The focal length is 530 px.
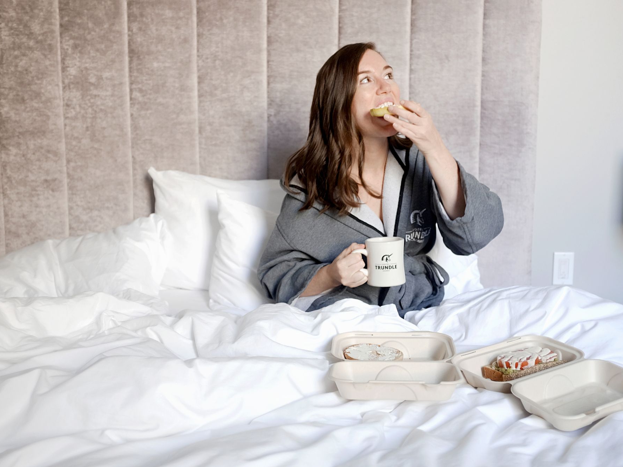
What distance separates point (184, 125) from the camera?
1.89 m

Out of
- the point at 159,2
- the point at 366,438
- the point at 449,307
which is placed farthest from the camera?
the point at 159,2

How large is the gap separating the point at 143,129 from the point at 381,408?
55.7 inches

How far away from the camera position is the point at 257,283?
160 cm

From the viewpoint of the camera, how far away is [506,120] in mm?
1868

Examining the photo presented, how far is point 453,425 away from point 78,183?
161cm

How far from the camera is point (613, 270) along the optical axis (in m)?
1.99

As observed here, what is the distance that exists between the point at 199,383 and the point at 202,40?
138 cm

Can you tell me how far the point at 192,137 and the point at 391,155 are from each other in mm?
772

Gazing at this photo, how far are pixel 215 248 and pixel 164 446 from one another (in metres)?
0.99

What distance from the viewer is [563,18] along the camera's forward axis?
6.17ft

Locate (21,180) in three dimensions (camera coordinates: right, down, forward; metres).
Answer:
(-1.03, -0.19, 1.90)

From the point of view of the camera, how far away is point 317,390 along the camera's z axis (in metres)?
0.90

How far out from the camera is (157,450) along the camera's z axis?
2.45ft

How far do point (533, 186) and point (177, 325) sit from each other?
1.38 meters

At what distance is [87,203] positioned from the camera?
1.92 m

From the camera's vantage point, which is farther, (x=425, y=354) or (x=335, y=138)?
(x=335, y=138)

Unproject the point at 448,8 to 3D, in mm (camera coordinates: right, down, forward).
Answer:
(470, -770, 1821)

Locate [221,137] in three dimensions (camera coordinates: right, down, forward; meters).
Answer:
(-0.32, -0.34, 1.89)

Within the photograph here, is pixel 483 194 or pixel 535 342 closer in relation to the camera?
pixel 535 342

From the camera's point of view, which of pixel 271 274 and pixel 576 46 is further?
pixel 576 46

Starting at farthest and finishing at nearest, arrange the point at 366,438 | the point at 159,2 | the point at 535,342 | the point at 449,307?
the point at 159,2 → the point at 449,307 → the point at 535,342 → the point at 366,438

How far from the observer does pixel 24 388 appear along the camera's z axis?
82 cm
